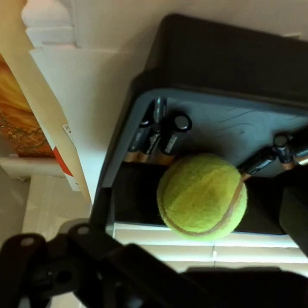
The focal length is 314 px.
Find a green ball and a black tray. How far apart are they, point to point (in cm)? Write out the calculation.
Green ball: pixel (202, 196), depth ≈ 20.4 cm
Black tray: pixel (262, 72), depth ≈ 11.4 cm
Gap across the image ≈ 5.7 cm
Depth gap = 20.4 - 11.4 = 9.0 cm
Total distance = √(gap across the image² + depth gap²) = √(5.7² + 9.0²) = 10.7 cm
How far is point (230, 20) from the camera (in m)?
0.13
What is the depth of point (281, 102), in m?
0.10
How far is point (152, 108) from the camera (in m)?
0.17
